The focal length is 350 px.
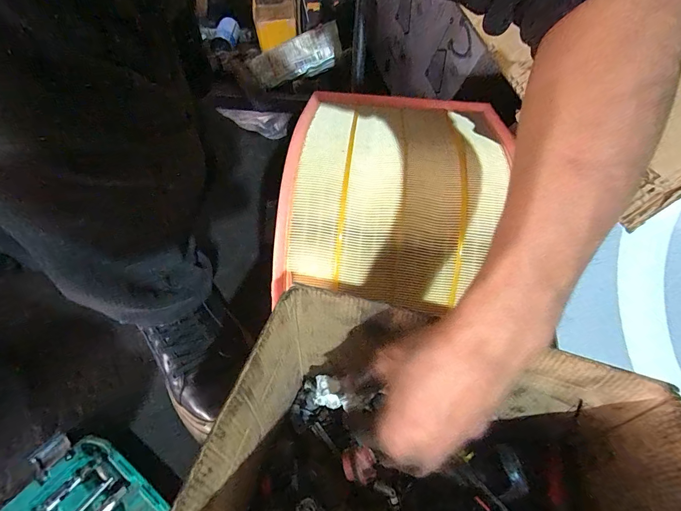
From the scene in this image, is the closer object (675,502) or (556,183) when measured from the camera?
(556,183)

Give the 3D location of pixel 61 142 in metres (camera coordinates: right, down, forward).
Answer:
(-0.318, -0.128, 0.395)

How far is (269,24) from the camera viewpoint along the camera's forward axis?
783mm

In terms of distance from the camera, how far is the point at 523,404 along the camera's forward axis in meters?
0.307

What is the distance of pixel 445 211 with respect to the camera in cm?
33.5

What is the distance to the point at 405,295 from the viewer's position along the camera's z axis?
1.135 ft

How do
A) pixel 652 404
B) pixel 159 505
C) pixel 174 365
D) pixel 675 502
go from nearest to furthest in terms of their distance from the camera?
1. pixel 675 502
2. pixel 652 404
3. pixel 159 505
4. pixel 174 365

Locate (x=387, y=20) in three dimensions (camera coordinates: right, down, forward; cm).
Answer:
(10.0, -49.9, 73.4)

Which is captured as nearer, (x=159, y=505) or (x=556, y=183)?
(x=556, y=183)

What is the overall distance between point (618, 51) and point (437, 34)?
540 mm

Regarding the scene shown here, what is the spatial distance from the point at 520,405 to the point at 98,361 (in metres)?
0.488

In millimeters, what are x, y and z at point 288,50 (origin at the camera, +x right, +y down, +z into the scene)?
(-101, -402, 679)

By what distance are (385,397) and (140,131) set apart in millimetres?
471

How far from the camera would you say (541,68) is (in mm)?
195

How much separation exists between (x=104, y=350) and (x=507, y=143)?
551 mm

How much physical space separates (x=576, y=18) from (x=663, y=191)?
9.81 inches

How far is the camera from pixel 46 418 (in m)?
0.393

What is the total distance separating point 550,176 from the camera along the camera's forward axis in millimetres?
176

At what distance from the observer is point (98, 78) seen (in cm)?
42.5

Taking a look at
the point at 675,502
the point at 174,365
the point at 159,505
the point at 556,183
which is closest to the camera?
the point at 556,183

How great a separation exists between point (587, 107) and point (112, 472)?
483 mm

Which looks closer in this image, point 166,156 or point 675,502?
point 675,502

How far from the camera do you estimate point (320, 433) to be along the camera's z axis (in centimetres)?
36.6
